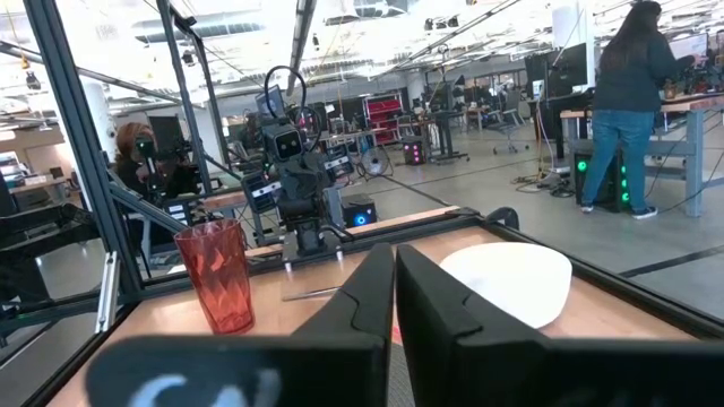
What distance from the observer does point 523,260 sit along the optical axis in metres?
0.458

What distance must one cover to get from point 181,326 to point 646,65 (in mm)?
2735

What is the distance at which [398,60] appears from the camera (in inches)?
171.23

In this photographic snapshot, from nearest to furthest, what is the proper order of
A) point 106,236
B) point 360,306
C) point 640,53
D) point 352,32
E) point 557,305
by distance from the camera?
point 360,306
point 557,305
point 106,236
point 640,53
point 352,32

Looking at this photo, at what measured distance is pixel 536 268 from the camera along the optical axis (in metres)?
0.436

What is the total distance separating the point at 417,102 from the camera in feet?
14.499

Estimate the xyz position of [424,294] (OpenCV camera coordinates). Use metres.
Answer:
(0.013, 0.019, 0.075)

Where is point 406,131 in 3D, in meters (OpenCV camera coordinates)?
(0.541, -0.821, 4.430)

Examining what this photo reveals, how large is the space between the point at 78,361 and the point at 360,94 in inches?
165.06

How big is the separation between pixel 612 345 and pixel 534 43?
207.65 inches

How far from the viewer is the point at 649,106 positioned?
7.281 ft

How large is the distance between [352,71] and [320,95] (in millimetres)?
460

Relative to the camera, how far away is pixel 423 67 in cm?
443.2

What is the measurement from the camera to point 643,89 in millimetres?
2211

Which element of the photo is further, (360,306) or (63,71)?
(63,71)

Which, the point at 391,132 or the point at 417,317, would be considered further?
the point at 391,132

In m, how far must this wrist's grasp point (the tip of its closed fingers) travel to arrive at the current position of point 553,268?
0.375

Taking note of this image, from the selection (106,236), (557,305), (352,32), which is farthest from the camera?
(352,32)

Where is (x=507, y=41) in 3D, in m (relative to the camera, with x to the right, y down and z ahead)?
(1.771, -1.931, 4.457)

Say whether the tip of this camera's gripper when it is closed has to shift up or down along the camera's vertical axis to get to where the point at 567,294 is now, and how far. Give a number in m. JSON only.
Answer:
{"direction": "down", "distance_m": 0.085}

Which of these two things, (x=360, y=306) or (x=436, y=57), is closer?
(x=360, y=306)

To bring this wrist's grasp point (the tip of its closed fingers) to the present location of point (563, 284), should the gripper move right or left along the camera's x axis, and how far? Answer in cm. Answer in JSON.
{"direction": "right", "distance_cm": 20.9}

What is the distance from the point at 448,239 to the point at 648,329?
13.59 inches

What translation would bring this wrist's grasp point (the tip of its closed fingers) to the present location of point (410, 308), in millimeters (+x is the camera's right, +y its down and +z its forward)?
(1, 6, -25)

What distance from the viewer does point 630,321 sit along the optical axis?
14.32 inches

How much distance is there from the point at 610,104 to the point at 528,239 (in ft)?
7.469

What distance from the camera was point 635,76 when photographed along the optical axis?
221.4cm
